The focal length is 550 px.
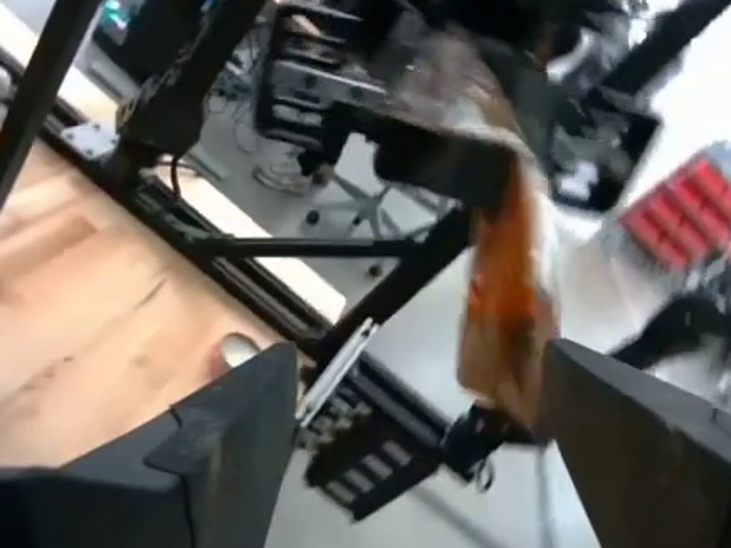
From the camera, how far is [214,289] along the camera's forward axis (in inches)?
28.35

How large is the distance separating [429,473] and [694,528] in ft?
2.499

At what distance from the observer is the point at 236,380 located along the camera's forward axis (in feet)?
0.284

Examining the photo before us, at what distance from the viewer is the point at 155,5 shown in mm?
2207

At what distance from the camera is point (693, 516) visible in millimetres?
63

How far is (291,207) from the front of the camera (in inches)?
98.21

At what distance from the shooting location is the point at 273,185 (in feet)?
8.288

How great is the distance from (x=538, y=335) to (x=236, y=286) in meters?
0.609

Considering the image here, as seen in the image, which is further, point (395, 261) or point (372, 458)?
point (372, 458)

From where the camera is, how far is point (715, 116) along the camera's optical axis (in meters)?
3.805

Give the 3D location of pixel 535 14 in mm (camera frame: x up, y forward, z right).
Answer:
(113, 236, 74)

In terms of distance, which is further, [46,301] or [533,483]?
[533,483]

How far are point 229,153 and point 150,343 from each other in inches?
79.04

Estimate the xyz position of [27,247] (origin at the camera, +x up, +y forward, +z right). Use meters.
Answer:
(0.028, 0.570, -0.358)

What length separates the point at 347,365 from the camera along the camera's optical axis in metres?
0.688

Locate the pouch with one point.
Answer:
[504,284]

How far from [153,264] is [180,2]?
1879 millimetres
